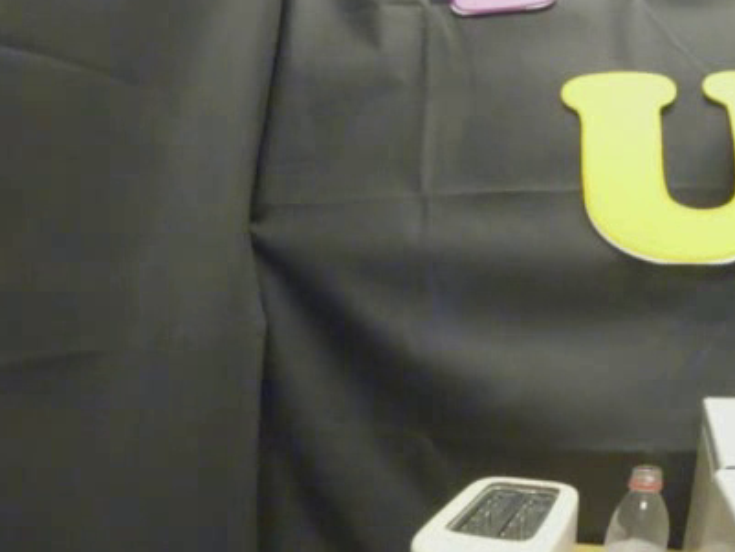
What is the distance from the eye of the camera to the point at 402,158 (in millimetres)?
886

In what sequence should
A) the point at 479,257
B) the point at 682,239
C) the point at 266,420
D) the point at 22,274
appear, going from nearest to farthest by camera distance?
the point at 22,274 < the point at 682,239 < the point at 479,257 < the point at 266,420

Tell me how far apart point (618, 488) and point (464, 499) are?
0.31 meters

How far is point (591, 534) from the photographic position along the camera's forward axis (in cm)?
73.8

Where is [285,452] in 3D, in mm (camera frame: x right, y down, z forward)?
(-142, 327, 924)

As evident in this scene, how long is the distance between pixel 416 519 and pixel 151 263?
0.59m

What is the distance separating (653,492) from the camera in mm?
487

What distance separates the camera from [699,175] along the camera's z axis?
724 millimetres

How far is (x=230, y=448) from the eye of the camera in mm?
815

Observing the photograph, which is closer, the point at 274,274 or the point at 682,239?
the point at 682,239

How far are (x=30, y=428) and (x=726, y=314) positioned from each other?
883 millimetres

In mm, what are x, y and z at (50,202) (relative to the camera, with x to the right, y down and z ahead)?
(-368, -101, 605)

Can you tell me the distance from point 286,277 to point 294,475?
1.222ft

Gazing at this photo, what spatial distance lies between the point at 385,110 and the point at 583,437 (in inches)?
25.26

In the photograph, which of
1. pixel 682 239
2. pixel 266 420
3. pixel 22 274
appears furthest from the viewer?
pixel 266 420

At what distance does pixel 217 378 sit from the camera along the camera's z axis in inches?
32.06

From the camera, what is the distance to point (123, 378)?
67.7cm

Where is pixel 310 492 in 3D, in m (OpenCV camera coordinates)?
(-0.102, 0.405, 0.913)

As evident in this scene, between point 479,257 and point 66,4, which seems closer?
point 66,4

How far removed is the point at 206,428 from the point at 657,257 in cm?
67.9

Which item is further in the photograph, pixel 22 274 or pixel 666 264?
pixel 666 264

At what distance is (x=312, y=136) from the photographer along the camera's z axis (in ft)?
3.10

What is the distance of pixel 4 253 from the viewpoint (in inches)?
21.74
